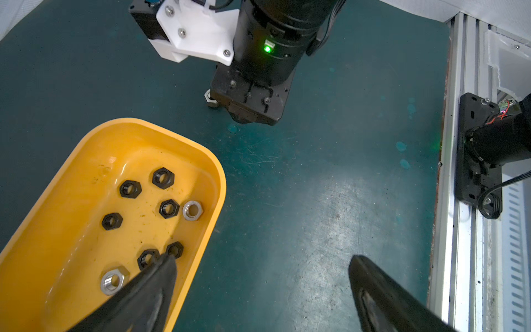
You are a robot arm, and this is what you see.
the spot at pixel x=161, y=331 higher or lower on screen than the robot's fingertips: lower
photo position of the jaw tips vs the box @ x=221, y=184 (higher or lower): lower
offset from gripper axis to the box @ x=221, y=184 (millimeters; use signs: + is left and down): 44, 23
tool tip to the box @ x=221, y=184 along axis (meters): 0.105
